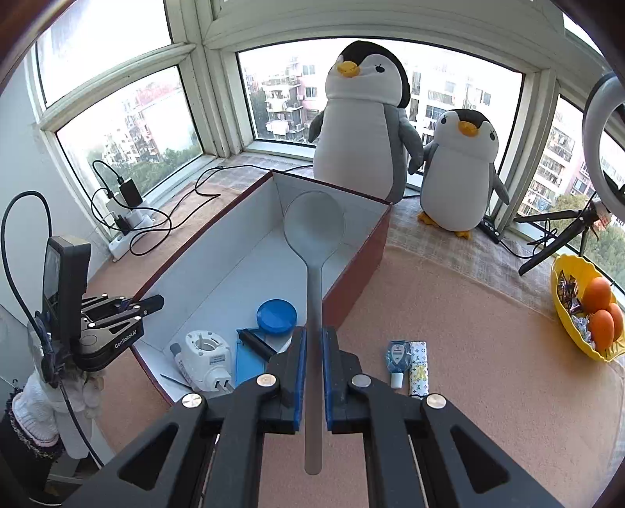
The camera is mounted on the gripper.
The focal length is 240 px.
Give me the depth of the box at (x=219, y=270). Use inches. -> Roughly 13.1 in from the viewpoint.
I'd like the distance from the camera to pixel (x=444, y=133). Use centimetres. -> About 27.5 cm.
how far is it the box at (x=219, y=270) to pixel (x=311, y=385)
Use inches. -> That's roughly 10.3 in.
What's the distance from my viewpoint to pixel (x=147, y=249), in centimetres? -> It's about 41.4 cm away.
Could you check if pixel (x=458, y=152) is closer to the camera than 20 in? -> Yes
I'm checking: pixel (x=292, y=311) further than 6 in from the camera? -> Yes
